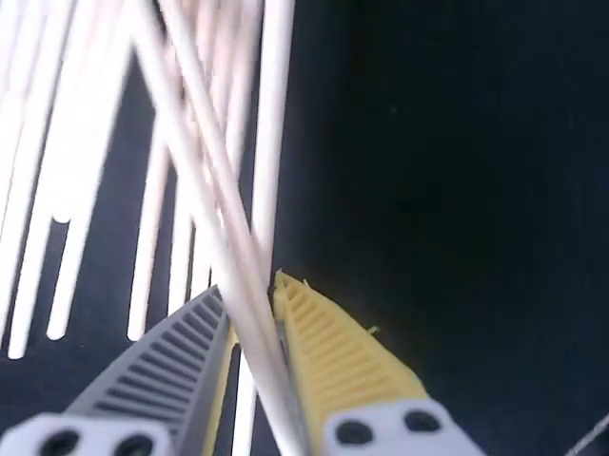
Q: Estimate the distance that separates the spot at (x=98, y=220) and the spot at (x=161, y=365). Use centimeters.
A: approx. 8.1 cm
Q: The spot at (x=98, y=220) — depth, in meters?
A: approx. 0.153 m
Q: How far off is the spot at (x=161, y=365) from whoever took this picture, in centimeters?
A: approx. 9.0 cm
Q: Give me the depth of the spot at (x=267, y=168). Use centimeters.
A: approx. 11.9 cm
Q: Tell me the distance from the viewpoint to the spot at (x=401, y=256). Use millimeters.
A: approx. 152 mm
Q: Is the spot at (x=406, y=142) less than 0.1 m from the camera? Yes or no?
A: no
